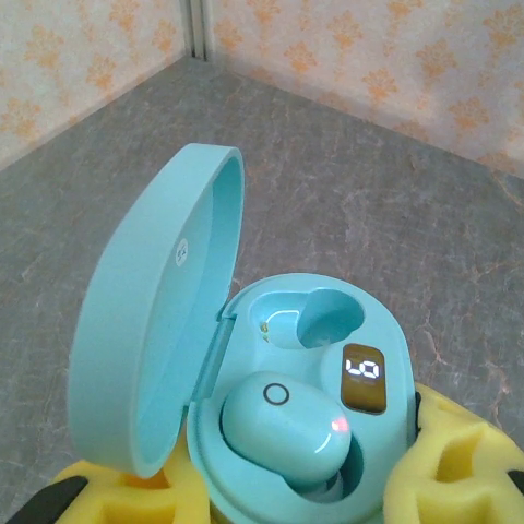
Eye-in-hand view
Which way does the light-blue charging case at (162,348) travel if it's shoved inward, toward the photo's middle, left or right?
right

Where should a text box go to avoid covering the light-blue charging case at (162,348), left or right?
right

